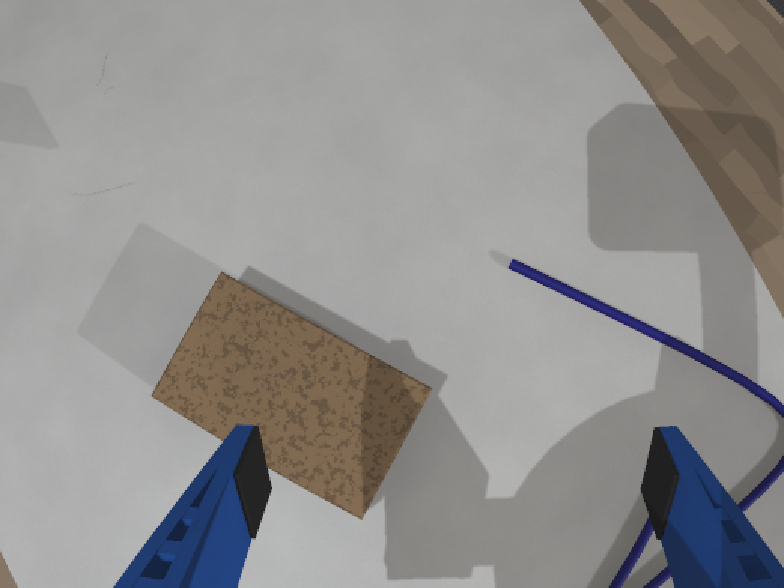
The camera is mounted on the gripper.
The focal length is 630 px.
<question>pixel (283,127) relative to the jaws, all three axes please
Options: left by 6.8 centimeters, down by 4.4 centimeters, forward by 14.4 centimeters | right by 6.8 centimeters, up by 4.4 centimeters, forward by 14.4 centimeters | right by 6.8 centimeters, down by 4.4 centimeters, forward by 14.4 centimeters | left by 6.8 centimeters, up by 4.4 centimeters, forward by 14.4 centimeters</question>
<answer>left by 6.8 centimeters, up by 4.4 centimeters, forward by 14.4 centimeters</answer>
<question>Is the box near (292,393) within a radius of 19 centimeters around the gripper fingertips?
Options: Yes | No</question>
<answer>Yes</answer>
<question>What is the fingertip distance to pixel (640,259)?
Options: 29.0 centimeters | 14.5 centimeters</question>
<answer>14.5 centimeters</answer>
